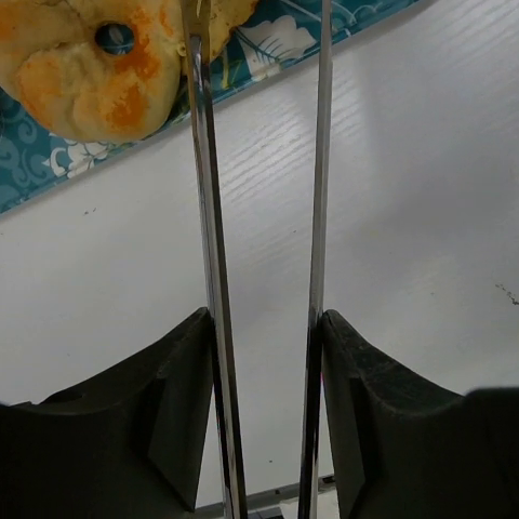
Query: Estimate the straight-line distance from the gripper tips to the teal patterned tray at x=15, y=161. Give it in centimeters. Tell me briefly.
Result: 23.6 cm from the fingertips.
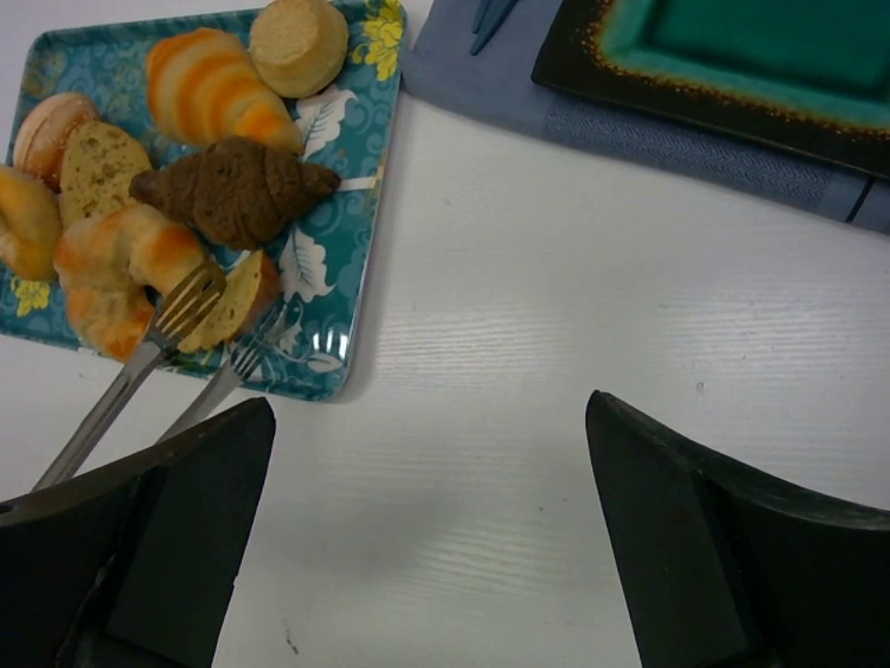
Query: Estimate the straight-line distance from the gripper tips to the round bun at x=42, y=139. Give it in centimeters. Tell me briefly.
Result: 42.6 cm from the fingertips.
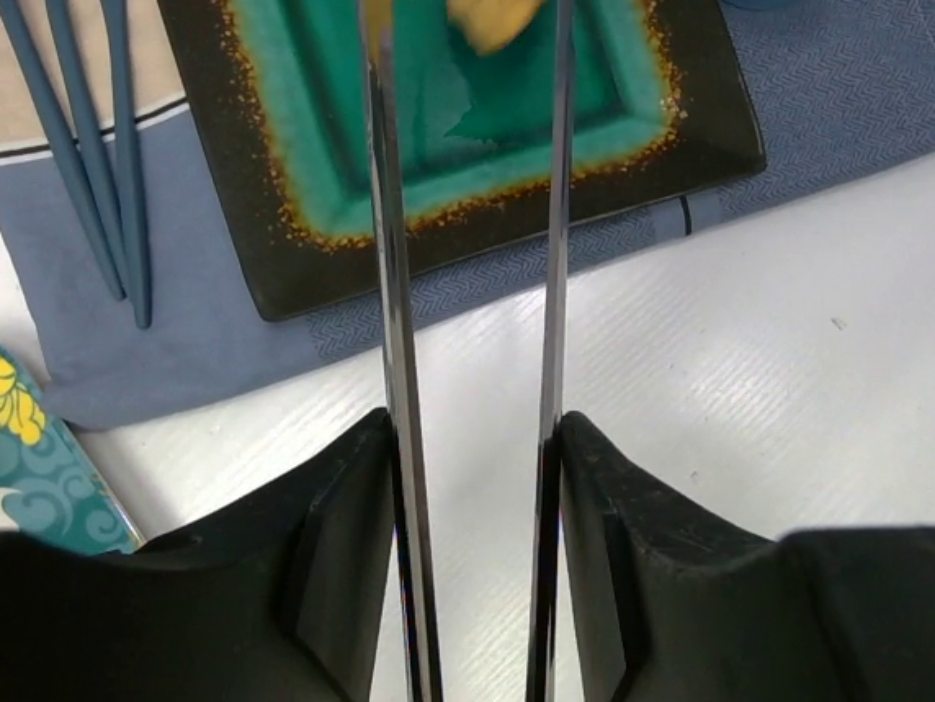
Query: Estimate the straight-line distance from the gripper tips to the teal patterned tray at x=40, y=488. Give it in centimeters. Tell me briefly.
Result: 21.3 cm from the fingertips.
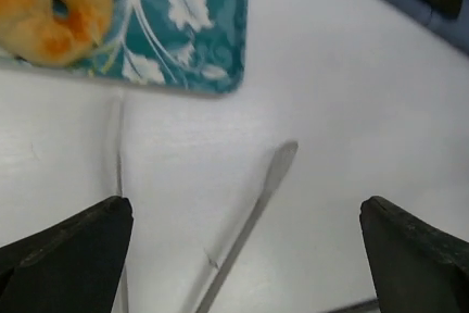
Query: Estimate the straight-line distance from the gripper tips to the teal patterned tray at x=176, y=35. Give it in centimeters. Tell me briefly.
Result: 28.4 cm from the fingertips.
